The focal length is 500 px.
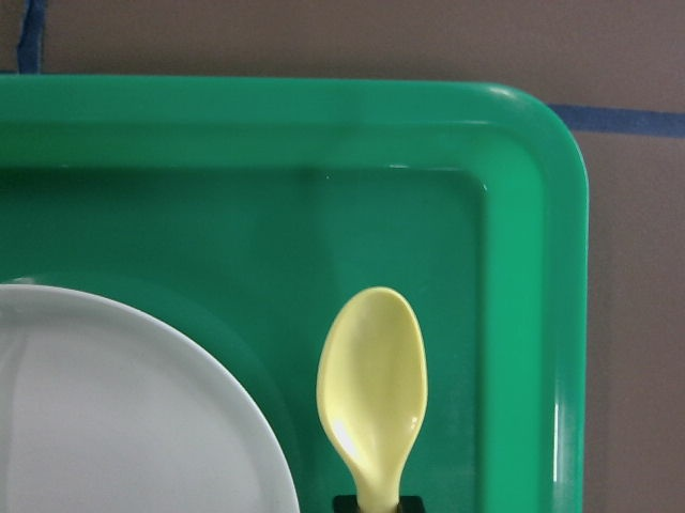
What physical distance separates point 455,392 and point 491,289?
0.044m

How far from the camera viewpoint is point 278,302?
0.626 feet

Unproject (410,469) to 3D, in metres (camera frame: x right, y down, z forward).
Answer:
(0.027, 0.085, 0.199)

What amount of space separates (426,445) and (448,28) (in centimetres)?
16.4

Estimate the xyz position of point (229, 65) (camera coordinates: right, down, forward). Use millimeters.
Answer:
(-42, -72, 185)

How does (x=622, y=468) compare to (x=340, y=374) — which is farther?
(x=622, y=468)

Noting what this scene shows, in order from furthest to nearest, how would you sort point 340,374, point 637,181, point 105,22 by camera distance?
point 637,181 → point 105,22 → point 340,374

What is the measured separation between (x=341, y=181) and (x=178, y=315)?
80 mm

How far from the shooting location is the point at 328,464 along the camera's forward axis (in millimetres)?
195

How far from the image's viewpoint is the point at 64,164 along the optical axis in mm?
178

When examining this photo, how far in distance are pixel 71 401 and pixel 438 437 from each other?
13.9cm

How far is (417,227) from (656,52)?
121 mm

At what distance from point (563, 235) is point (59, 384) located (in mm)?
184

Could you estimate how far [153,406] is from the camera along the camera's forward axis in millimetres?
181

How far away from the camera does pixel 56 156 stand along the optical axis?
17.3cm

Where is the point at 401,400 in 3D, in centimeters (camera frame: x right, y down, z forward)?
(1.8, 4.4, 15.2)

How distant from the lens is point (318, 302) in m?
0.192

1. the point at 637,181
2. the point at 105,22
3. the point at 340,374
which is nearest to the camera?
the point at 340,374

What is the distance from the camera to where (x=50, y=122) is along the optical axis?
0.150 meters

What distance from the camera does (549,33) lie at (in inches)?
7.68

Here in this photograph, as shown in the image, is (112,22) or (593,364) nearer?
(112,22)

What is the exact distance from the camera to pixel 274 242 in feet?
0.621

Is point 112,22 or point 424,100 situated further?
point 112,22
